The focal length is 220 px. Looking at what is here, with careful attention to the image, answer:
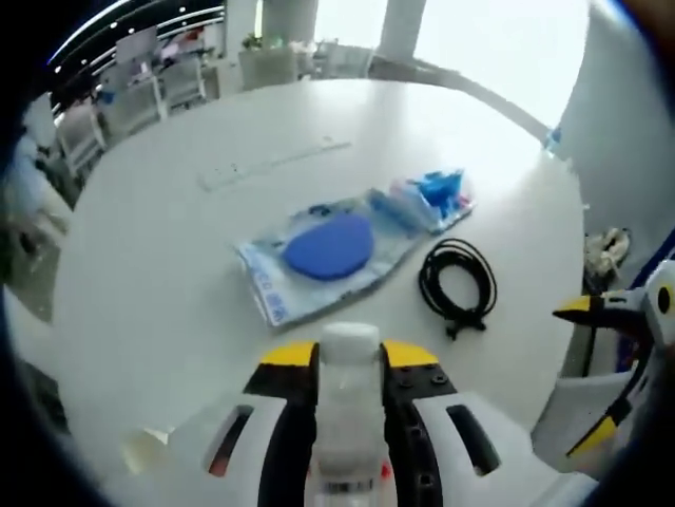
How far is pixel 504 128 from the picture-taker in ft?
2.862

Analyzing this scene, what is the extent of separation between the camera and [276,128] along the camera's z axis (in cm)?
44.5

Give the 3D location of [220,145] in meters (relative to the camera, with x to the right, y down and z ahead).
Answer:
(-0.269, -0.221, 0.391)

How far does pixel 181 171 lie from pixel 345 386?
0.449m

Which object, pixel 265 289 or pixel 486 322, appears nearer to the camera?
pixel 265 289

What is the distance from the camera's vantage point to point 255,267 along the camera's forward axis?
0.214 metres

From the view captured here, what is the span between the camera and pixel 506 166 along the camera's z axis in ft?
1.699

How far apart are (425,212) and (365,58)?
7.932ft

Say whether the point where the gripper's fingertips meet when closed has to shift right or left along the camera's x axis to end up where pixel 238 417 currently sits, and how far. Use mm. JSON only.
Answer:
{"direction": "left", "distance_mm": 32}

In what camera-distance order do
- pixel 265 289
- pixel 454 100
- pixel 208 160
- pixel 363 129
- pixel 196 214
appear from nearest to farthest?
pixel 265 289 < pixel 196 214 < pixel 208 160 < pixel 363 129 < pixel 454 100

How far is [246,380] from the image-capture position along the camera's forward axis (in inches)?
6.53

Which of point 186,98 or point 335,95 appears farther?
point 186,98

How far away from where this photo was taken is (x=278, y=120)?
1.550 ft

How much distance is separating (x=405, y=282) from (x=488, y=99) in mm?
2285

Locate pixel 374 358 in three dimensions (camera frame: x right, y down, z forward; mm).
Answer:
(16, 60, 112)

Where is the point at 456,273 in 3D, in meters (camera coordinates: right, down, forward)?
(0.143, 0.032, 0.265)

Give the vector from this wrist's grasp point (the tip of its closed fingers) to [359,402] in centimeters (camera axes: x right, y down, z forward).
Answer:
(1.4, 8.9, 4.3)

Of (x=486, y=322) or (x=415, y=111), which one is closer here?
(x=486, y=322)

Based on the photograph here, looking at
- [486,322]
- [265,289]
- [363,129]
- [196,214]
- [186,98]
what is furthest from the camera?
[186,98]

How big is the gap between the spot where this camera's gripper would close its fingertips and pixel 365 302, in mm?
108

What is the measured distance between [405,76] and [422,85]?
3.138 feet

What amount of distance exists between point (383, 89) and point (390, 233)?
86.8 cm

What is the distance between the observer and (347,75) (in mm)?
1851

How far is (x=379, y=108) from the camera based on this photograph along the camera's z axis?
60.4cm

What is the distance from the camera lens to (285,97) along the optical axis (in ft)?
1.980

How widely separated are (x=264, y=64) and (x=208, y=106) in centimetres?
107.1

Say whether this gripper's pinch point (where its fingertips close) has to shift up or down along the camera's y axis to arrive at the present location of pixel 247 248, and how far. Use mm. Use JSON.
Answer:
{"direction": "up", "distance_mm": 50}
